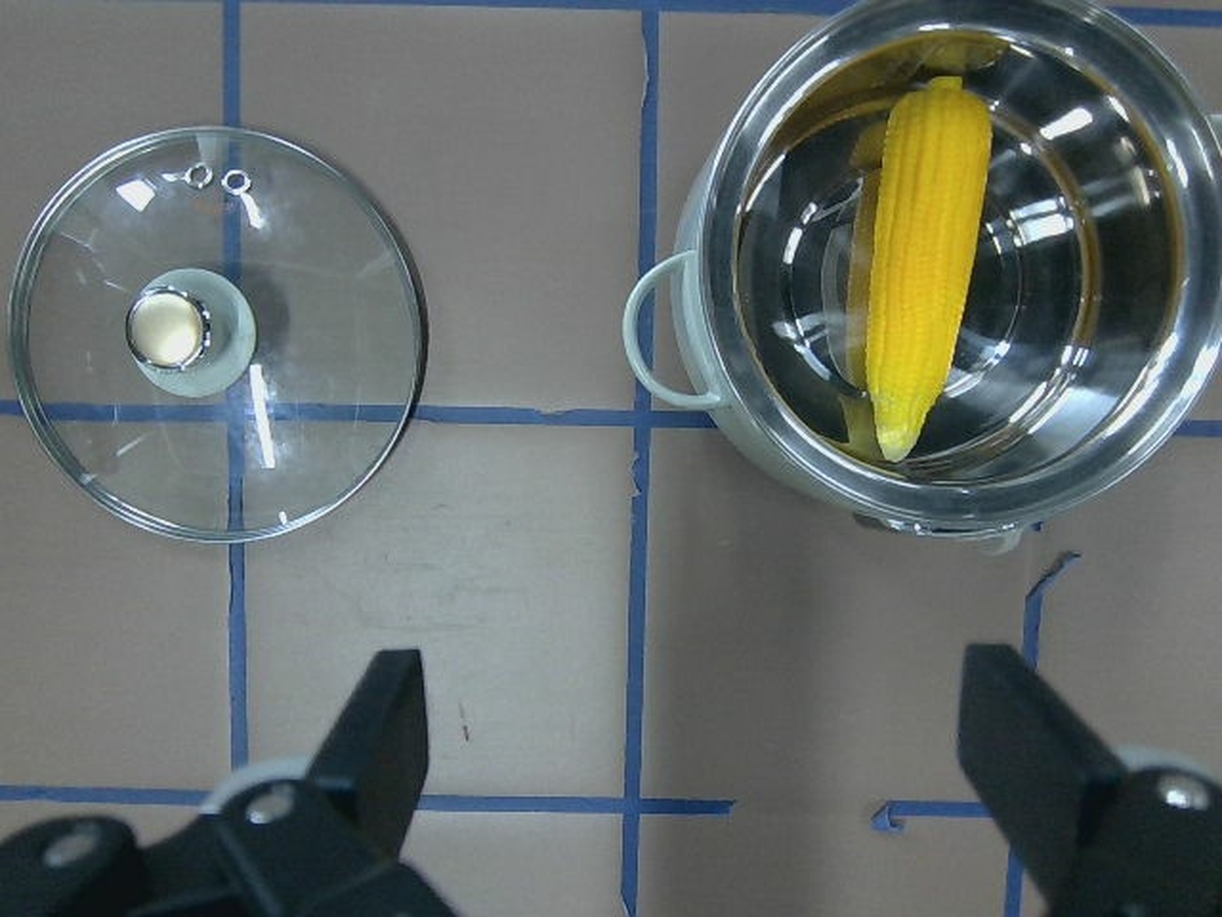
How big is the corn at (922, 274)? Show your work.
True span ≈ 18.5 cm
Endpoints: (902, 458), (945, 77)
Apparent span = sqrt((945 - 902)^2 + (458 - 77)^2) = 383 px
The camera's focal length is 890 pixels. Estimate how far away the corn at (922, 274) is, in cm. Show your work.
Depth = focal length * true span / apparent span = 890 * 18.5 / 383 = 43.0 cm
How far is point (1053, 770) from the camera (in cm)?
11.3
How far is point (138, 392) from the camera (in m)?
0.517
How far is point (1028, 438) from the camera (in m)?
0.448
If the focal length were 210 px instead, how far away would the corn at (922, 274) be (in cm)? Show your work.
Depth = focal length * true span / apparent span = 210 * 18.5 / 383 = 10.1 cm
